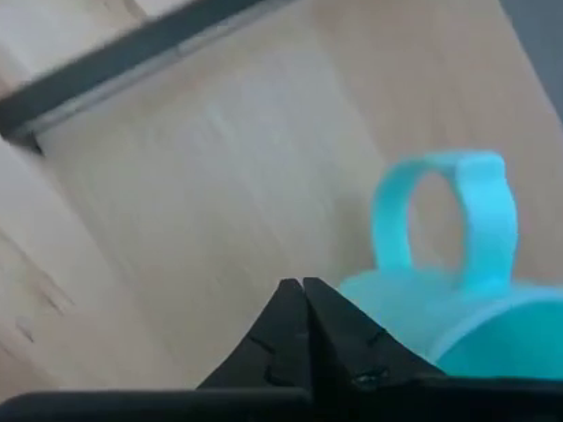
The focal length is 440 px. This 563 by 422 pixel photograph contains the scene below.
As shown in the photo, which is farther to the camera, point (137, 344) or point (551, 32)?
point (551, 32)

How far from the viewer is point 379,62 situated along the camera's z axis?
186 mm

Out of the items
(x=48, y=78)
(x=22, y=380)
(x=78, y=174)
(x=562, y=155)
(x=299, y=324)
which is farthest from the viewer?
(x=22, y=380)

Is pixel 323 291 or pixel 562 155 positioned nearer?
pixel 323 291

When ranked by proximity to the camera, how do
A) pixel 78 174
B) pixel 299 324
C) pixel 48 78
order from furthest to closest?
pixel 78 174
pixel 48 78
pixel 299 324

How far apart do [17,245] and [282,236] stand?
8.43 inches

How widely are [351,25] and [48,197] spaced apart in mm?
229

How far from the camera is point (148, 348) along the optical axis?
0.307m

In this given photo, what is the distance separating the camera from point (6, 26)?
29.3cm

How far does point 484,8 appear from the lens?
7.71 inches

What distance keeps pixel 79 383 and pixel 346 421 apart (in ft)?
0.946

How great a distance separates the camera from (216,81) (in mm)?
172

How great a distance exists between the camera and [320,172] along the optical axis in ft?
0.592

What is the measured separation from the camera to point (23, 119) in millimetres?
129

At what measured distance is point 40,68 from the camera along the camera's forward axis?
296mm

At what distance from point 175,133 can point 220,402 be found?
146 mm

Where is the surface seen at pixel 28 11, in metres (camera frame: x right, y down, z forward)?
(-0.175, -0.138, 0.296)

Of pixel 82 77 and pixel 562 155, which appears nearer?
pixel 82 77

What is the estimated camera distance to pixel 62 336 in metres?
0.295

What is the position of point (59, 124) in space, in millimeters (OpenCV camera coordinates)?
(-82, -32, 160)

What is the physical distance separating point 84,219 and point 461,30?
0.565 ft

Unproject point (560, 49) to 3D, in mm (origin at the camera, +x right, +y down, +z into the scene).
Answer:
(827, -478, 1378)
